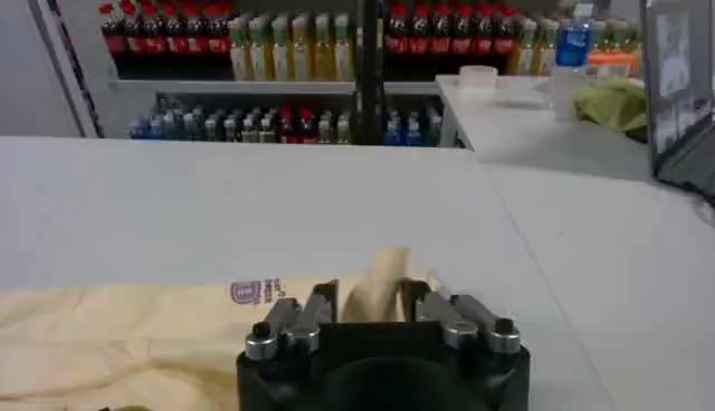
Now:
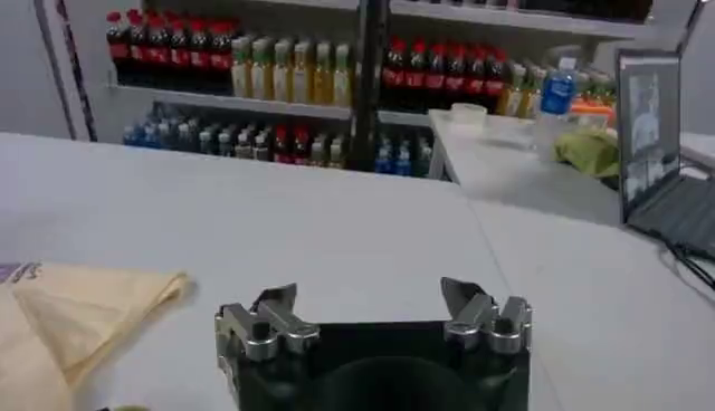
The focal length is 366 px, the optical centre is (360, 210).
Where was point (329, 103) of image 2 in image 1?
[332, 78]
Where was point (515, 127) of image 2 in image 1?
[529, 86]
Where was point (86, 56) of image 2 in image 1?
[85, 53]
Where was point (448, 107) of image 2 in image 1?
[456, 72]
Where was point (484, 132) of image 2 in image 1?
[496, 94]
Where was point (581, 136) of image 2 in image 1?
[601, 89]
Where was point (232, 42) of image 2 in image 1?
[229, 24]
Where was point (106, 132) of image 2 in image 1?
[112, 128]
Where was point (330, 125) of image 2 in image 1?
[335, 102]
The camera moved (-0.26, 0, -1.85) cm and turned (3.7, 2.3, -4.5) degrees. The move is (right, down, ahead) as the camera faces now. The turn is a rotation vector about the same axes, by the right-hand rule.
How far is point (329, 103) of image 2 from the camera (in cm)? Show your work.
Same point in image 1: (332, 78)
Lens distortion: small
Without the rotation = (332, 78) rotated by (-3.7, -2.3, 4.5) degrees = (327, 101)
Disparity in x = 327 - 329 = -2 px, too small to triangulate
Depth ~ 131.1 cm
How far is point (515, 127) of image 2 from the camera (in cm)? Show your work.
Same point in image 1: (529, 86)
Lens distortion: small
Without the rotation = (529, 86) rotated by (-3.7, -2.3, 4.5) degrees = (517, 126)
Disparity in x = 517 - 515 = 2 px, too small to triangulate
Depth ~ 102.2 cm
